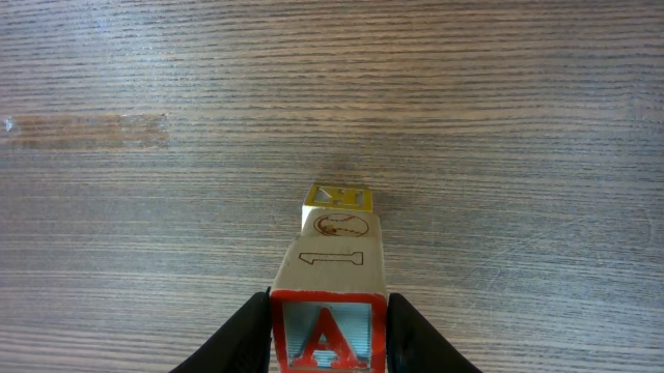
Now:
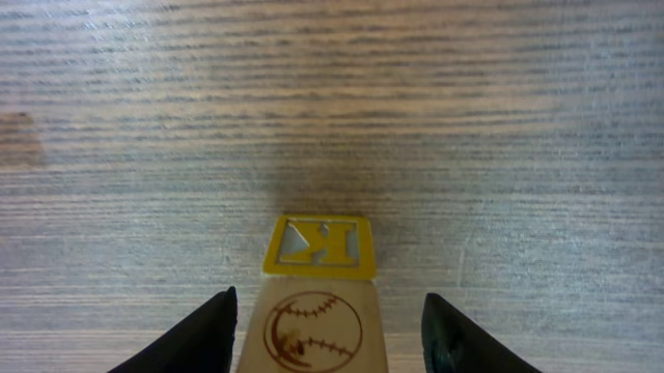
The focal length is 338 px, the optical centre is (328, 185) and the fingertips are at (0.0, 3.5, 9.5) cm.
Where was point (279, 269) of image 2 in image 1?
[314, 204]
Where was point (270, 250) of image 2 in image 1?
[307, 198]
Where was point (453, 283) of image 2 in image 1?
[429, 242]
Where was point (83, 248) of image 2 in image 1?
[177, 206]
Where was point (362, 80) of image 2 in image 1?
[365, 99]
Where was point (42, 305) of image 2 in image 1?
[138, 250]
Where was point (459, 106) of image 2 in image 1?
[424, 115]
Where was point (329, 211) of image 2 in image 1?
[343, 184]
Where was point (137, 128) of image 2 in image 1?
[228, 125]
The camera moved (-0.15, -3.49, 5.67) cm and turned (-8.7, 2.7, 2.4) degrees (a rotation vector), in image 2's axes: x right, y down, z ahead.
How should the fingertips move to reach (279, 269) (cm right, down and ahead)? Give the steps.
Same point in image 1: (314, 204)
Lens distortion: small
Without the rotation = (314, 204) rotated by (8.7, -2.7, -2.4) degrees = (298, 153)
Disparity in y = 153 - 269 = -116 px
Pixels from centre = 153 - 185 = -32 px
Depth = (focal length * move down - pixels from centre * move ahead) / disparity = (338 * (-3.49) - (-32) * 5.67) / (-116) = (-1179.62 - (-181.44)) / (-116) = -998.18 / (-116) = 8.6 cm
Right of the camera = (x - centre x) * depth / focal length = (279 - 328) * 8.6 / 338 = -1.2 cm
Down from the camera = (y - centre y) * depth / focal length = (269 - 185) * 8.6 / 338 = 2.1 cm
From the fingertips = (right, down, depth) - fingertips = (-1.2, 2.1, 8.6) - (0.0, 3.5, 9.5) = (-1.2, -1.4, -0.9) cm
Between the fingers? maybe
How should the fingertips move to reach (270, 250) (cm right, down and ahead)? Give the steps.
Same point in image 1: (307, 198)
Lens distortion: small
Without the rotation = (307, 198) rotated by (8.7, -2.7, -2.4) degrees = (290, 148)
Disparity in y = 148 - 250 = -102 px
Pixels from centre = 148 - 185 = -37 px
Depth = (focal length * move down - pixels from centre * move ahead) / disparity = (338 * (-3.49) - (-37) * 5.67) / (-102) = (-1179.62 - (-209.79)) / (-102) = -969.83 / (-102) = 9.5 cm
Right of the camera = (x - centre x) * depth / focal length = (270 - 328) * 9.5 / 338 = -1.6 cm
Down from the camera = (y - centre y) * depth / focal length = (250 - 185) * 9.5 / 338 = 1.8 cm
From the fingertips = (right, down, depth) - fingertips = (-1.6, 1.8, 9.5) - (0.0, 3.5, 9.5) = (-1.6, -1.7, 0.0) cm
Between the fingers? maybe
